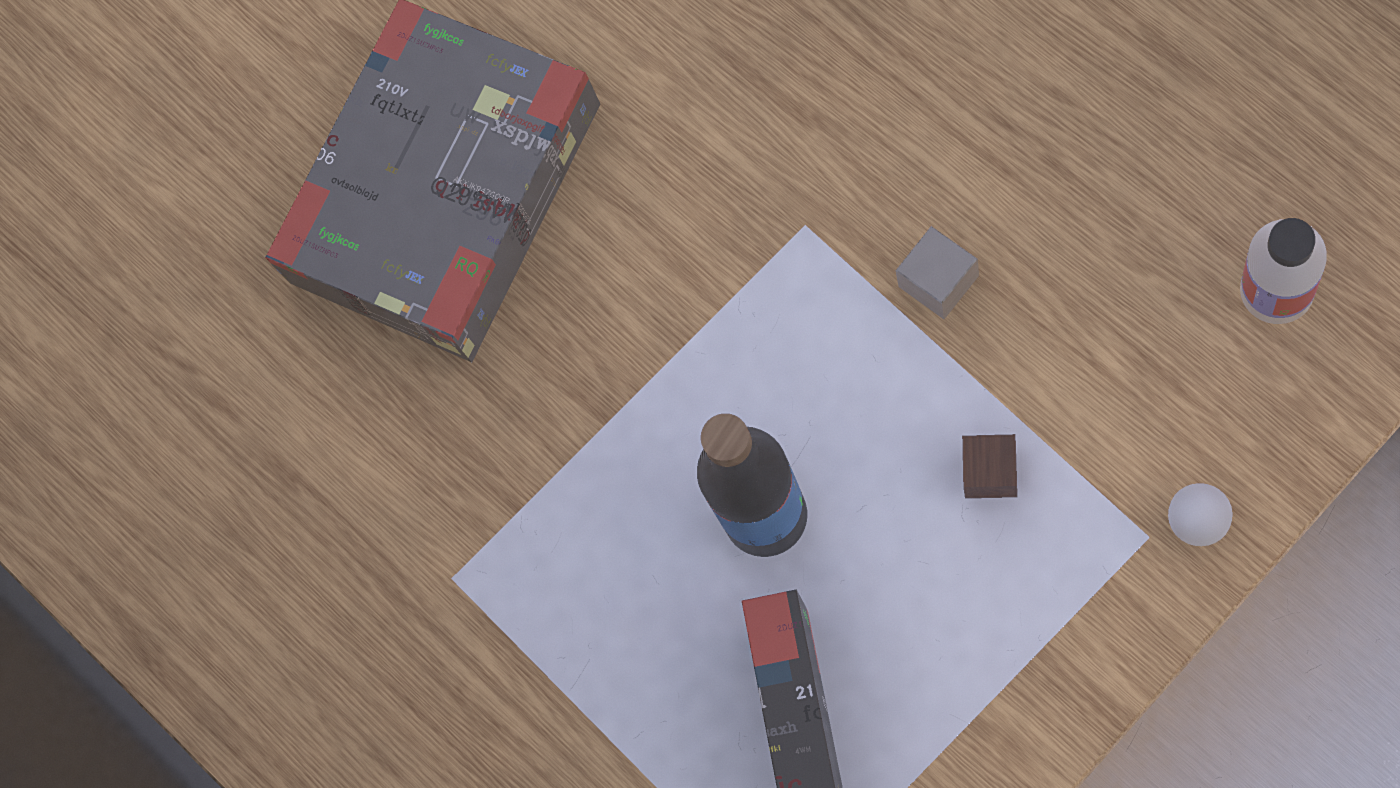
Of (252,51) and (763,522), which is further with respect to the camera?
(252,51)

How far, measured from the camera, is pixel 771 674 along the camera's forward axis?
5.396ft

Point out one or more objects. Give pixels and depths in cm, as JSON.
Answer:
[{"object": "ball", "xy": [1200, 514], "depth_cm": 167.8}, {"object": "bottle", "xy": [750, 486], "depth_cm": 159.4}]

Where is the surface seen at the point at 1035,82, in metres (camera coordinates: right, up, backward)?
(0.244, 0.226, -1.816)

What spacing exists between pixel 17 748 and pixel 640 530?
1.637 feet

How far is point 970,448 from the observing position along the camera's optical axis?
1715 mm

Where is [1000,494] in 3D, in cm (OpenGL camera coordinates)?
(20.8, -7.0, -173.0)

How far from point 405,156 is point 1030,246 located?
1.486 ft

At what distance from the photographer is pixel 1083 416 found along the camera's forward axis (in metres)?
1.749

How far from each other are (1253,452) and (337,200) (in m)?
0.671

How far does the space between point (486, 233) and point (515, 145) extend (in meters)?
0.068

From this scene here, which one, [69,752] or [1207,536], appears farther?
[1207,536]

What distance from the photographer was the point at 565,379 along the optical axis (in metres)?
1.806

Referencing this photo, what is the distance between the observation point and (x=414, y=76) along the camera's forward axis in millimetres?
1813

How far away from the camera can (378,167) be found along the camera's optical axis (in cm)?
179.8

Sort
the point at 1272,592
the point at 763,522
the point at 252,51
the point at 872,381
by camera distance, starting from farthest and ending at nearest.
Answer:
the point at 1272,592 > the point at 252,51 > the point at 872,381 > the point at 763,522

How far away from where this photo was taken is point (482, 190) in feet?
5.850

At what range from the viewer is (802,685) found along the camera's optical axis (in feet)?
5.381
